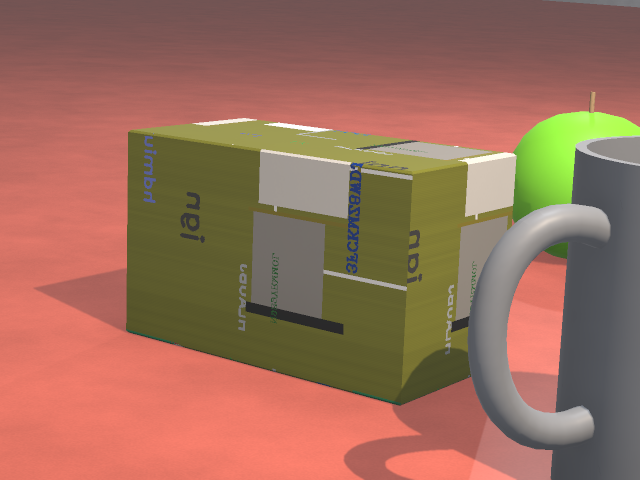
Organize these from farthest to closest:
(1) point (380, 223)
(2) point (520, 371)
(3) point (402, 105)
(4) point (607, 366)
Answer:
(3) point (402, 105) → (2) point (520, 371) → (1) point (380, 223) → (4) point (607, 366)

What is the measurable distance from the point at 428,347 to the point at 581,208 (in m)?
0.120

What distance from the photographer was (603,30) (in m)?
3.197

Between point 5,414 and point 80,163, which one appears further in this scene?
point 80,163

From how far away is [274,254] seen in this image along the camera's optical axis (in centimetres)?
47.7

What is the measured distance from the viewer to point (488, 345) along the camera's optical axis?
348 mm

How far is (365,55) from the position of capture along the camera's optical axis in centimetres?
207.6

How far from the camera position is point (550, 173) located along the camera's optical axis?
65.5cm

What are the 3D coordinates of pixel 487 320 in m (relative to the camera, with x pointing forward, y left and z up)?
(0.347, -0.042, -0.020)

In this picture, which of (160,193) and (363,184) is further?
(160,193)

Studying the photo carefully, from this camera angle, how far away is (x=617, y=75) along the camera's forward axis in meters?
1.880

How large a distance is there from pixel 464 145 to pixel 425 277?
66.2cm

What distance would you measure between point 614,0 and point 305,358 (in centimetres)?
507.4

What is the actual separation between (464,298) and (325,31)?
2261mm

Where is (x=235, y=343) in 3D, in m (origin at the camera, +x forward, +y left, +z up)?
(0.494, 0.030, -0.037)

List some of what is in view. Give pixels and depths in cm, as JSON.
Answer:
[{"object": "box", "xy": [313, 250], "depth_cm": 46.6}]

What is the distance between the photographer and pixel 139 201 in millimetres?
514

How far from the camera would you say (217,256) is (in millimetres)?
494
